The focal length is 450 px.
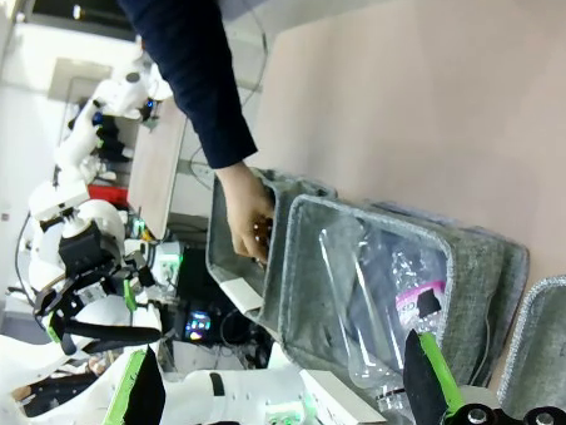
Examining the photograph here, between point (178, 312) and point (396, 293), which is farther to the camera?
point (178, 312)

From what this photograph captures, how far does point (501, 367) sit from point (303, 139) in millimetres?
531

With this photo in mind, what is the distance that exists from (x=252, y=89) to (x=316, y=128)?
6.776 ft

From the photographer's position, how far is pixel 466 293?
1.142ft

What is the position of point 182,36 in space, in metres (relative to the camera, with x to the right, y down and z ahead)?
(-0.113, -0.202, 0.487)

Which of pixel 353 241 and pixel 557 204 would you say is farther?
pixel 353 241

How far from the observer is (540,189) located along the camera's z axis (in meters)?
0.380

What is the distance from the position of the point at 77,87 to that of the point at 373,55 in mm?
5394

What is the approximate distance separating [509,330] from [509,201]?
125mm

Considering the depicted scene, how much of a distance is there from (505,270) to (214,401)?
0.633 metres

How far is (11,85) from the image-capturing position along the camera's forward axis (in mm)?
4773

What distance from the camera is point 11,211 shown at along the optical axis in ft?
16.386

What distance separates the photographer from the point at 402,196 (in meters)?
0.554

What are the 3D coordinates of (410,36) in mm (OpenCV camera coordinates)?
(171, -238, 568)

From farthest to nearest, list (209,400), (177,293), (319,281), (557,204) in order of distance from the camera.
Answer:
(177,293), (209,400), (319,281), (557,204)

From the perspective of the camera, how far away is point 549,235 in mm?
365

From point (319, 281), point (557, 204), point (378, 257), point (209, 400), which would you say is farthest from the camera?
point (209, 400)

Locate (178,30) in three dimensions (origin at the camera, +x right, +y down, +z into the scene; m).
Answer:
(-0.117, -0.208, 0.483)

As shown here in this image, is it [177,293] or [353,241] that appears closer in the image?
[353,241]

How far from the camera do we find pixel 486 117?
17.59 inches

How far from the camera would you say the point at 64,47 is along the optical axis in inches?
195.72

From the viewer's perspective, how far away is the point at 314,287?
1.945ft

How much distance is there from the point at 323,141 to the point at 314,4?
2172 mm
